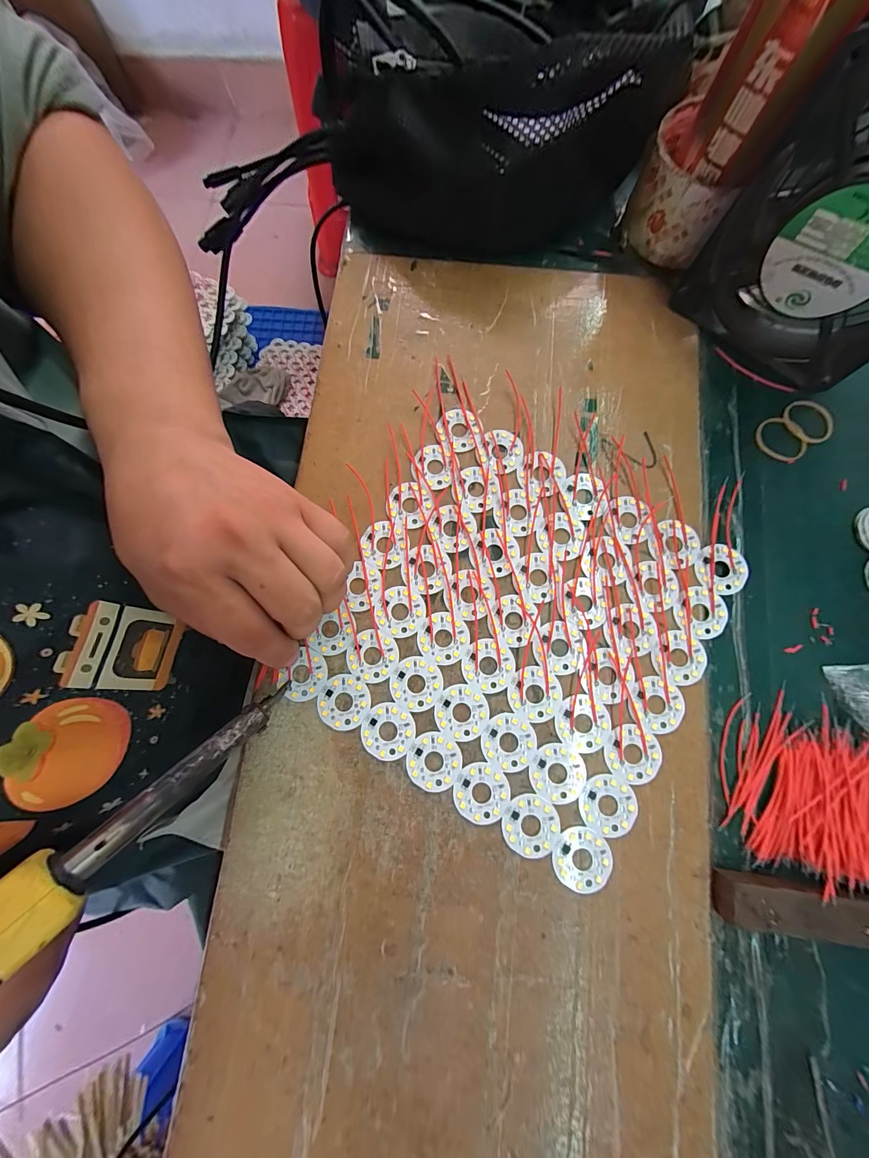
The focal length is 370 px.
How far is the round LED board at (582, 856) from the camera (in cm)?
19.8
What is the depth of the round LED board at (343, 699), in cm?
21.7
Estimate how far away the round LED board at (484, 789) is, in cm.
20.5
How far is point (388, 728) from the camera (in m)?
0.21
